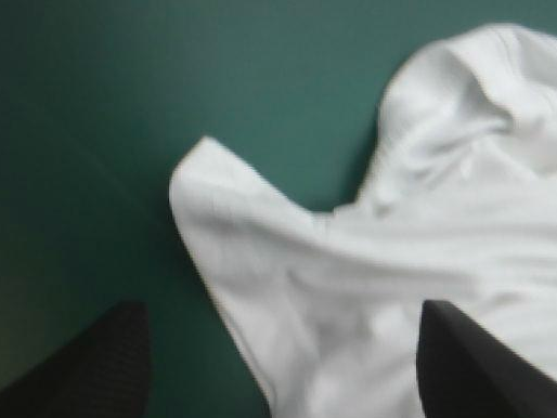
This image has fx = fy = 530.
Prompt: am I lined up on the T-shirt at <461, 235> to within 2 inches
Response: No

Prompt: Along the approach direction, how far must the gripper still advance to reach the T-shirt at <461, 235>? Round it.
Response: 4 inches

